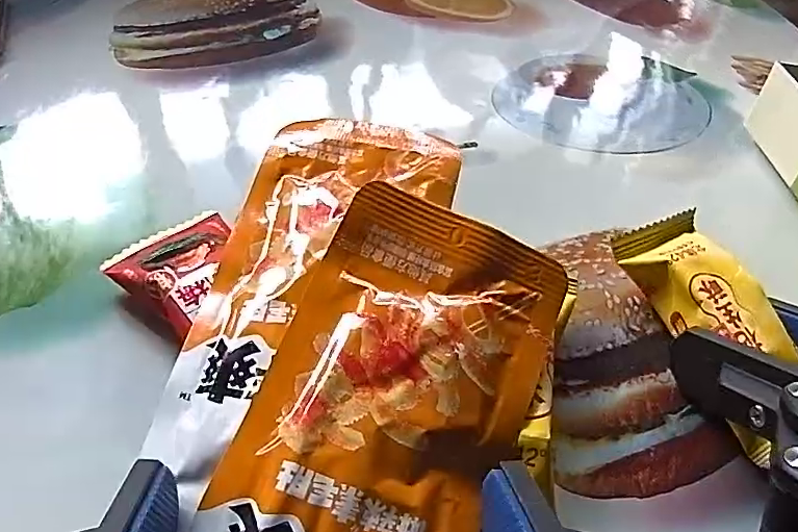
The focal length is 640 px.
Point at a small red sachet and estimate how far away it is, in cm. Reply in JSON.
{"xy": [168, 275], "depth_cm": 15.6}
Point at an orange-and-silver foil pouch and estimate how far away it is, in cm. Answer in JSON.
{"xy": [360, 447], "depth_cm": 11.8}
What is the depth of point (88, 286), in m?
0.17
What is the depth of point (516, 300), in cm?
13.9
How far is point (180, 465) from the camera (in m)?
0.12
